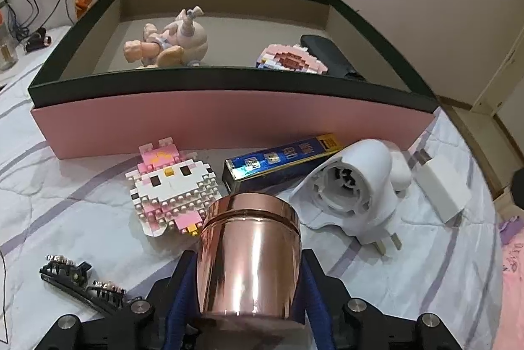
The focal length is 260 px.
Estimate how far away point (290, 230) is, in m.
0.102
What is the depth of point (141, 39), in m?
0.220
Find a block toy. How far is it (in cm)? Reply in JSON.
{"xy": [173, 189], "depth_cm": 11.8}
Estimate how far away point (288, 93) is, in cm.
13.3
